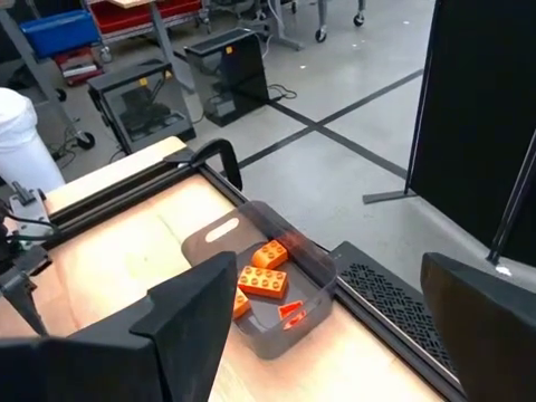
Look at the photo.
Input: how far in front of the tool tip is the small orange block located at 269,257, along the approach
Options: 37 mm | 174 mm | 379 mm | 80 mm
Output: 379 mm
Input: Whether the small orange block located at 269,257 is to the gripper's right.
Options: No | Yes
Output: No
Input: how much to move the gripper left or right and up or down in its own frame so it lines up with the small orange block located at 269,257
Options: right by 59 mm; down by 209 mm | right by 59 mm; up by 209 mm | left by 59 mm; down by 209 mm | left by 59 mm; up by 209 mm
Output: left by 59 mm; down by 209 mm
